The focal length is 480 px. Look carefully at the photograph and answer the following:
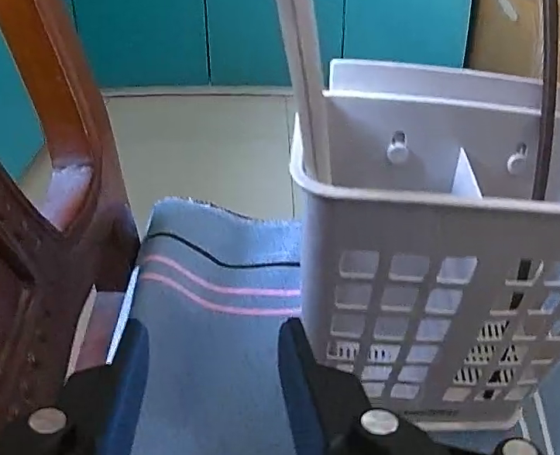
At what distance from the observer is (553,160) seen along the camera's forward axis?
19.3 cm

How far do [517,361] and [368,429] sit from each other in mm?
158

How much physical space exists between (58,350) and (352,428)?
0.603ft

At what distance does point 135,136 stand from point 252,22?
0.506 m

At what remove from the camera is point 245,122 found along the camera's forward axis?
55.35 inches

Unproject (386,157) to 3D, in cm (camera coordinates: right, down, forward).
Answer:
(4.8, -3.1, 21.1)

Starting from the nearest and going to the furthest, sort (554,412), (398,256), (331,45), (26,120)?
(398,256) → (554,412) → (26,120) → (331,45)

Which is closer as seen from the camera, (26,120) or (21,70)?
(21,70)

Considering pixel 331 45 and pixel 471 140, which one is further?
pixel 331 45

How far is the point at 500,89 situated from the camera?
0.638ft

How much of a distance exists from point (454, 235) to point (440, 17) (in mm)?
1464

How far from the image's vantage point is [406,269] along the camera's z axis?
169 millimetres

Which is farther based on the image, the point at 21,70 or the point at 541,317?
the point at 21,70

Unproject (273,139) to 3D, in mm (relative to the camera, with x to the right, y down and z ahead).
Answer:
(-17, -246, 1334)

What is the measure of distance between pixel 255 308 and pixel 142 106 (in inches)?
51.34

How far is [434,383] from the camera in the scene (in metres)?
0.211

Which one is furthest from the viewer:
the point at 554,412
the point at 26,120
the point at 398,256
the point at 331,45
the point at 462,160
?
the point at 331,45

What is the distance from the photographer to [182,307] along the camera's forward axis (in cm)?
29.7

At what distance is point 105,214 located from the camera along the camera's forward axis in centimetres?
27.8

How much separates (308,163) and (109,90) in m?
1.527

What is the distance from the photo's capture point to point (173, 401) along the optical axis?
0.824ft

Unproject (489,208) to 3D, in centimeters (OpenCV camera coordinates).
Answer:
(6.5, -0.6, 13.9)

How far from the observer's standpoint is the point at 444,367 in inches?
7.92
